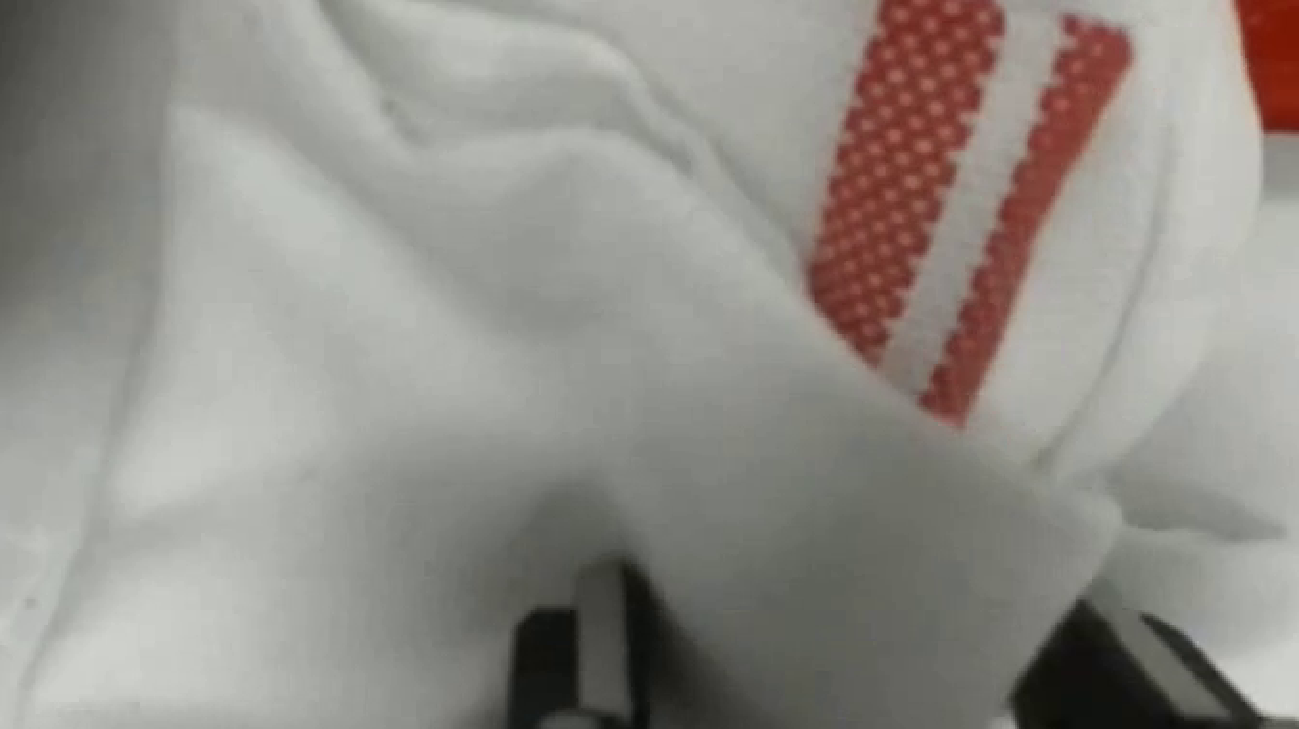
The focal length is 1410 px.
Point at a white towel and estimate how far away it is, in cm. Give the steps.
Pixel: (710, 183)
Endpoints: (143, 354), (1109, 545)
Size in pixels = √((1109 − 143)² + (545 − 354)²) = 985 px
Real size ≈ 10.2 cm
Depth = focal length × real size / size in pixels = 1410 × 10.2 / 985 = 14.6 cm
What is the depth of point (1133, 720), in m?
0.14
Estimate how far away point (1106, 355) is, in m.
0.15
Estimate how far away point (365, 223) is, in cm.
14.6
